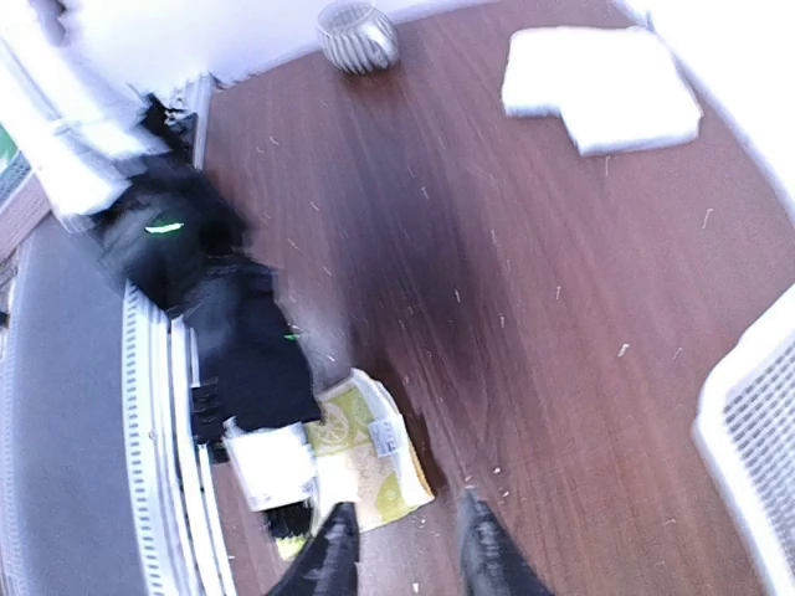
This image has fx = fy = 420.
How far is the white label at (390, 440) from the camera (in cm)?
36.2
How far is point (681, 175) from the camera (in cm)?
38.6
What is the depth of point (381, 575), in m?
0.307
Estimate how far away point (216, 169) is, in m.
0.525
